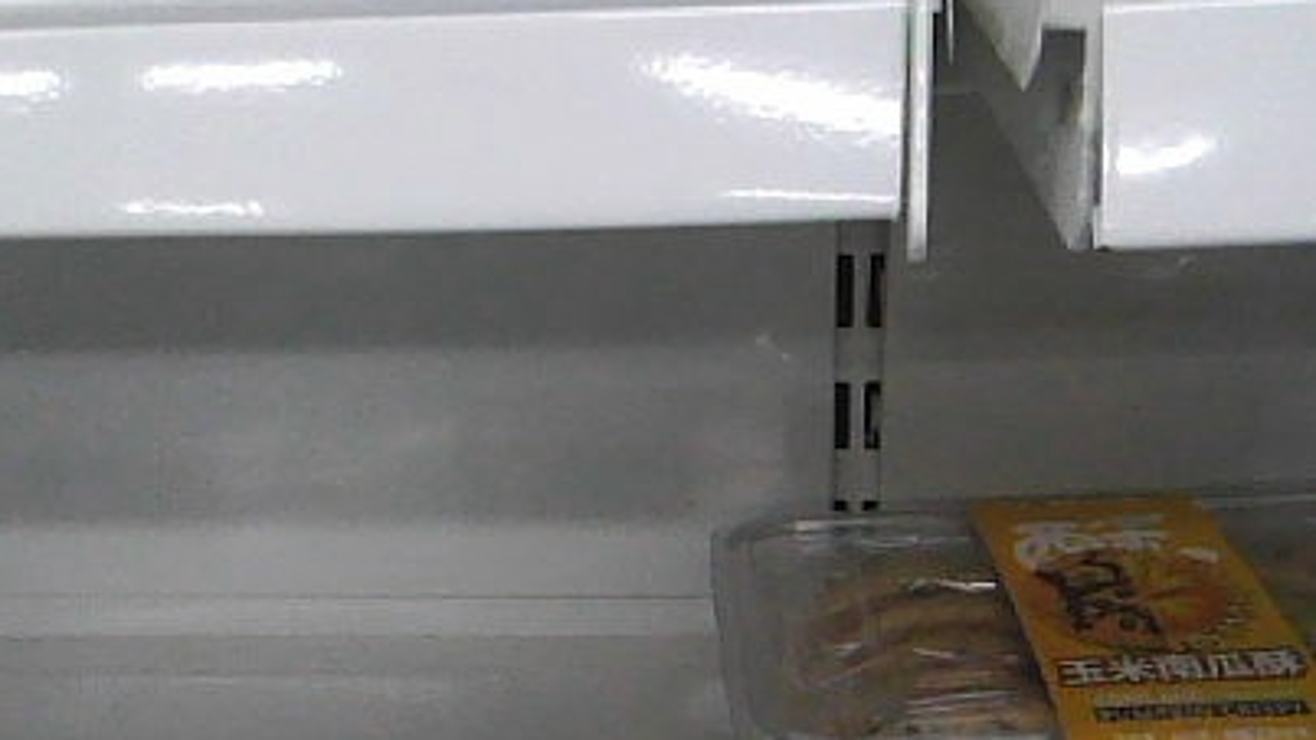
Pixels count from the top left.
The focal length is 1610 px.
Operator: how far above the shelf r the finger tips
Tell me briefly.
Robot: The tips are 234 mm up.
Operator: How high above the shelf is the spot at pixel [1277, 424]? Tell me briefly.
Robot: It's 86 mm up.
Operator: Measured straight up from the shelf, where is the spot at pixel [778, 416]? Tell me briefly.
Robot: Its height is 92 mm.
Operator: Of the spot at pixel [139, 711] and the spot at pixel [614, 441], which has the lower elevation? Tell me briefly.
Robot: The spot at pixel [139, 711] is lower.
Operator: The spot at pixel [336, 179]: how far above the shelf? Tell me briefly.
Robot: It's 266 mm up.
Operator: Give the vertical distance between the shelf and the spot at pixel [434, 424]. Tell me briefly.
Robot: Its height is 91 mm.
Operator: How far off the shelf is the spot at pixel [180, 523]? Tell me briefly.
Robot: Its height is 50 mm.
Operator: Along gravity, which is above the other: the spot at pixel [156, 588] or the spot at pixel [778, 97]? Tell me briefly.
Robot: The spot at pixel [778, 97] is higher.
